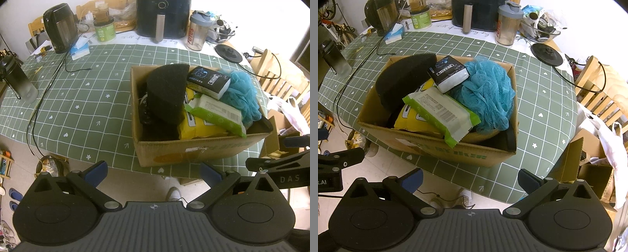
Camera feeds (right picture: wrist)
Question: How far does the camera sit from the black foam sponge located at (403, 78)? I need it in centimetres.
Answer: roughly 19.6 cm

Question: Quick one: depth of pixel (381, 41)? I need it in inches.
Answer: roughly 20.3 in

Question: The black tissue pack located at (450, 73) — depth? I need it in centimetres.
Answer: roughly 18.7 cm

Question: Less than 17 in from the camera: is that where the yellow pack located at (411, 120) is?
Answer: yes

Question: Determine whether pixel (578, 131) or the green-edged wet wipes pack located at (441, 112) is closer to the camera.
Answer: the green-edged wet wipes pack located at (441, 112)

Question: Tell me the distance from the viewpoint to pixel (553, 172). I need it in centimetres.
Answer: roughly 45.4 cm

